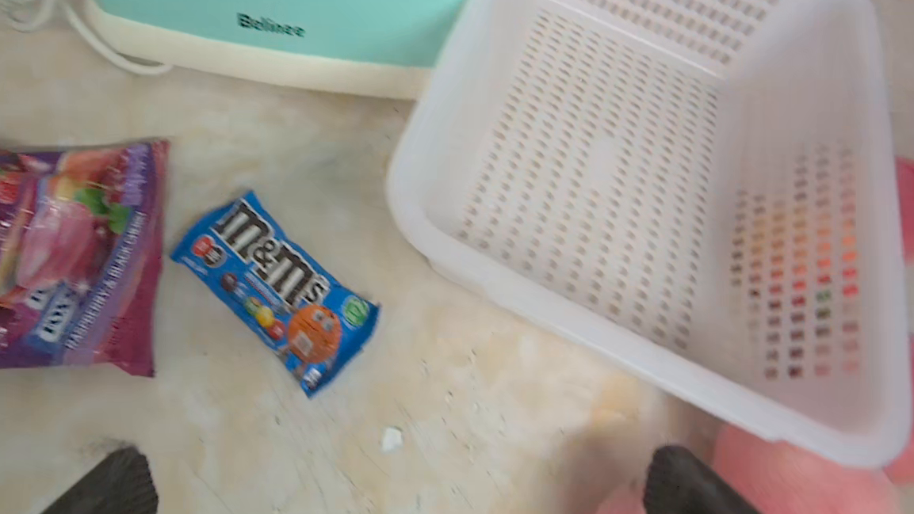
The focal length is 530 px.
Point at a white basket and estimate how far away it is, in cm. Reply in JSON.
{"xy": [642, 177], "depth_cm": 40.3}
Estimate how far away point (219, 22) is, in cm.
34.8
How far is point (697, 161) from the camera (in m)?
0.419
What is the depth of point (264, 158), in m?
0.366
